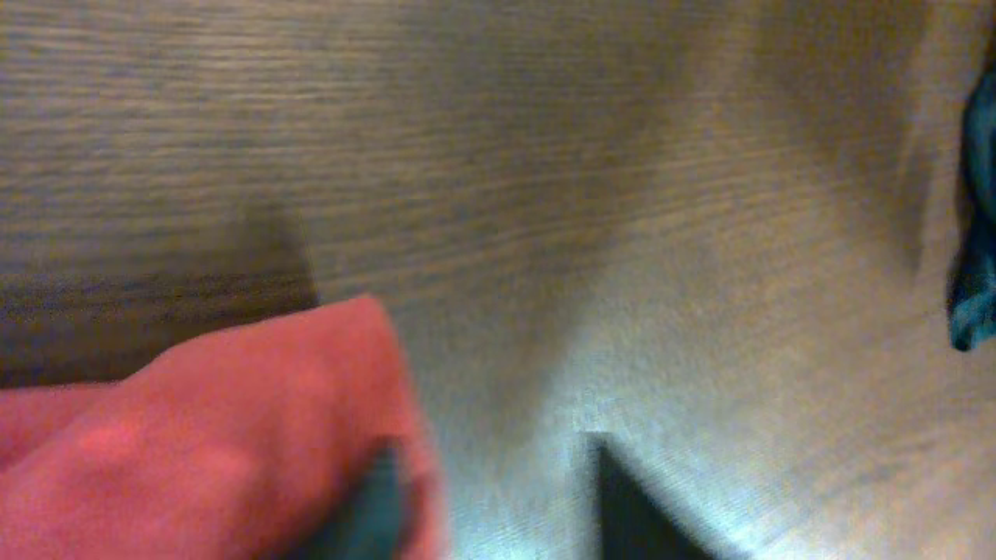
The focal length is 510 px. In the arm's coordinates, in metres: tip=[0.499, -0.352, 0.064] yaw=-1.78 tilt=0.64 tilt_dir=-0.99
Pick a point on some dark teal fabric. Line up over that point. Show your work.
Dark teal fabric: at (973, 293)
Going straight down, the gripper lands at: (396, 389)
Offset right in the image ≈ 0.378 m
Offset up in the image ≈ 0.025 m
Image right, in the arm's axes = (cos(yaw), sin(yaw)) = (cos(-1.78), sin(-1.78)) = (-0.208, -0.978)
Image up, in the arm's axes = (-sin(yaw), cos(yaw)) = (0.978, -0.208)
Move = offset right × image right + offset up × image up = 0.378 × (-0.208, -0.978) + 0.025 × (0.978, -0.208) = (-0.054, -0.375) m
Goal = tip + move = (0.499, -0.352) + (-0.054, -0.375) = (0.445, -0.727) m
Length of the move = √((-0.054)² + (-0.375)²) = 0.379 m
Lined up before moving (within 0.02 m)? 0.379 ≥ 0.02, so no
